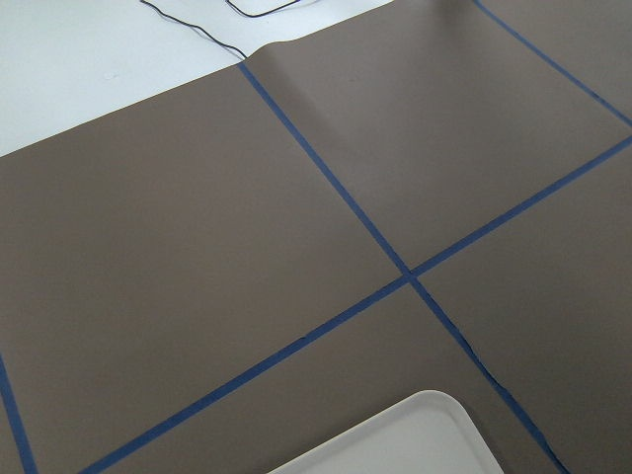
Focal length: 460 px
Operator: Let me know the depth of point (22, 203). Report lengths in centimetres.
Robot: Maybe 53.6cm.
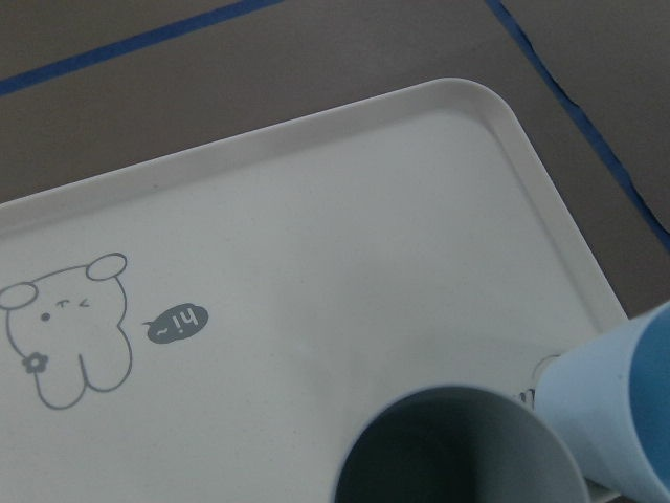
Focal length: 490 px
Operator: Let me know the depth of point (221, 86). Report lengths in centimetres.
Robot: Maybe 27.4cm.
